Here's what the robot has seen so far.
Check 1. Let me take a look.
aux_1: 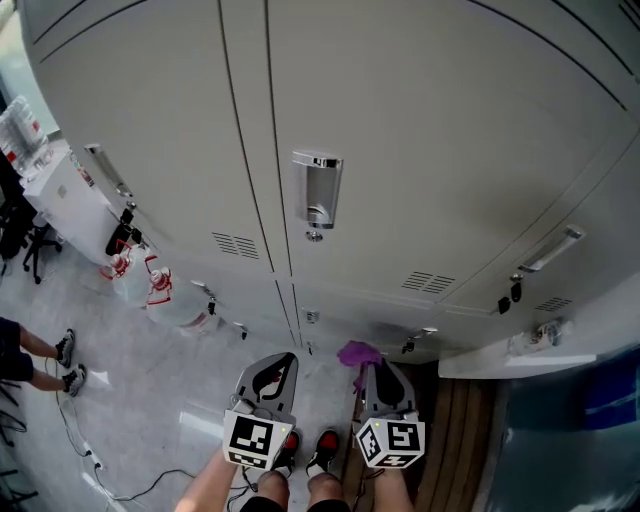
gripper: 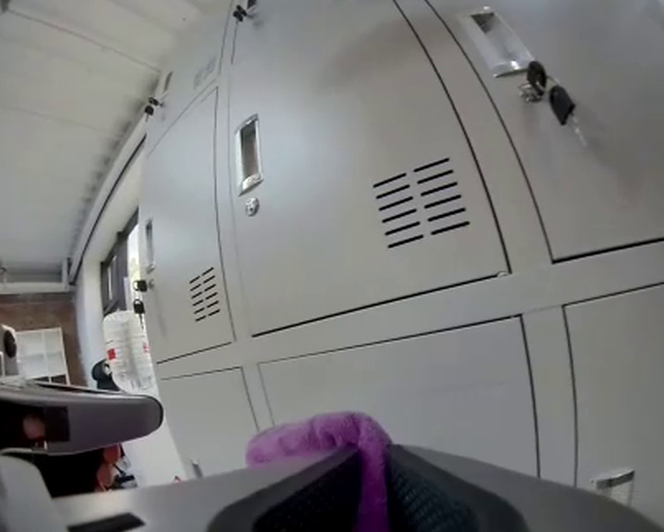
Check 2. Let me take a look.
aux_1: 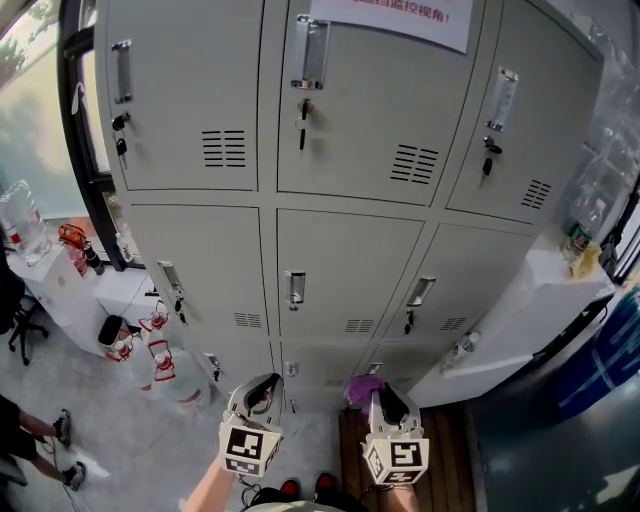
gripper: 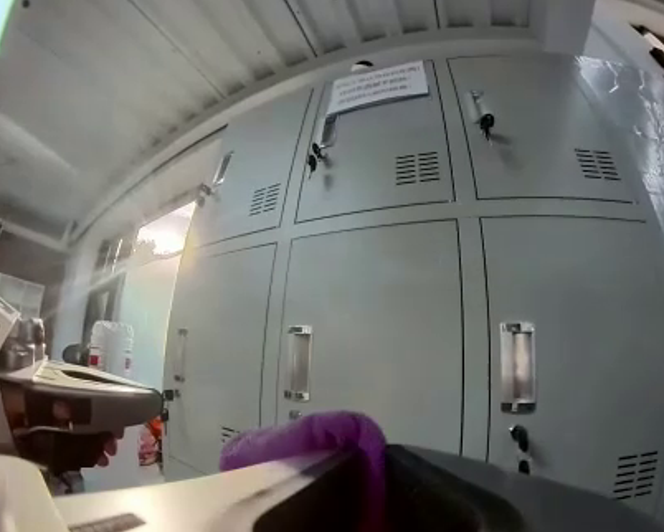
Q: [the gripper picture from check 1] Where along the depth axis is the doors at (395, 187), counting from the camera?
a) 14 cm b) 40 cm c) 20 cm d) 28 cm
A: c
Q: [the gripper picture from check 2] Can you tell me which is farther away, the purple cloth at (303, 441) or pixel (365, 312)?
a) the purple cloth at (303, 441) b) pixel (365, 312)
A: b
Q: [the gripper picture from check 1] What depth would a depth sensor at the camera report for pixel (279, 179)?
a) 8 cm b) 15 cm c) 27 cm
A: c
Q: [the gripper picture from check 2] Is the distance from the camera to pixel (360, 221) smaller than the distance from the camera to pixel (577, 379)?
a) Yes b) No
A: b
